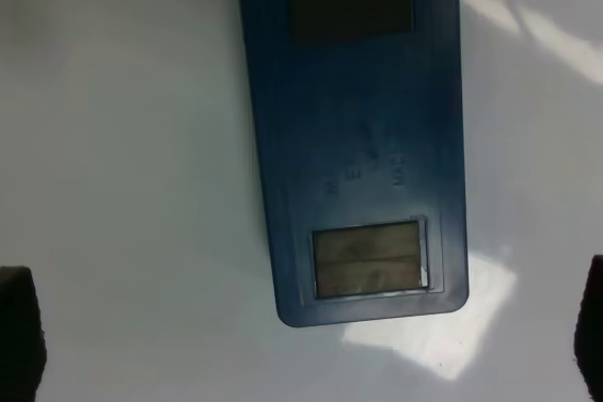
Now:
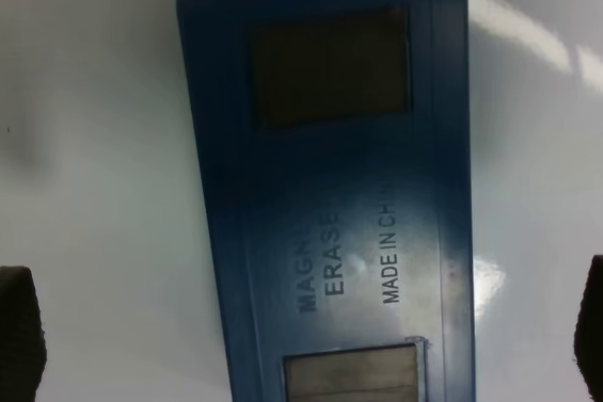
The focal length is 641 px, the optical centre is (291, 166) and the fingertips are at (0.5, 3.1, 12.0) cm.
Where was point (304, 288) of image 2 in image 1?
[329, 174]
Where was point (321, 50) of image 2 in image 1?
out of view
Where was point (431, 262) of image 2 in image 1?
[430, 154]
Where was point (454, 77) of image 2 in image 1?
[448, 6]
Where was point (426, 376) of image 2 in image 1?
[427, 248]
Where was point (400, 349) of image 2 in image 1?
[406, 225]
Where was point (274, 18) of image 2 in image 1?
out of view
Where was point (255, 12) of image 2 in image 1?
out of view
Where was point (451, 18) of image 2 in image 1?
out of view
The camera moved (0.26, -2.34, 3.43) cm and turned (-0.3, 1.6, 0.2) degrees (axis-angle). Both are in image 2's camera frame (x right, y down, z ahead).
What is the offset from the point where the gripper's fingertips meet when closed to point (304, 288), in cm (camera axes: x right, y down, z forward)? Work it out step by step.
Match in image 1: (329, 174)
Lens distortion: small
With the camera's turn undone = (329, 174) rotated by (0.3, -1.6, -0.2) degrees = (311, 171)
Shift in y = 171 - 288 = -117 px
Pixels from centre = 171 - 166 = 5 px
Depth = (focal length * move down - pixels from centre * move ahead) / shift = (641 * (-2.34) - 5 * 3.43) / (-117) = (-1499.94 - 17.15) / (-117) = -1517.09 / (-117) = 13.0 cm
Right of the camera = (x - centre x) * depth / focal length = (304 - 291) * 13.0 / 641 = 0.3 cm
Down from the camera = (y - centre y) * depth / focal length = (288 - 166) * 13.0 / 641 = 2.5 cm
Offset = (right, down, depth) - fingertips = (0.3, 2.5, 13.0) - (0.5, 3.1, 12.0) = (-0.2, -0.6, 1.0) cm
If I closed now, would that point be between the fingertips? maybe
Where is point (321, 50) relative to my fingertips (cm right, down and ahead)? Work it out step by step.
Match in image 1: out of view, so can't triangulate
Depth: about 11.7 cm
Right of the camera = (x - centre x) * depth / focal length = (321 - 291) * 11.7 / 641 = 0.5 cm
Down from the camera = (y - centre y) * depth / focal length = (50 - 166) * 11.7 / 641 = -2.1 cm
Offset = (right, down, depth) - fingertips = (0.5, -2.1, 11.7) - (0.5, 3.1, 12.0) = (0.0, -5.2, -0.3) cm
If I closed now, would that point be between the fingertips? no
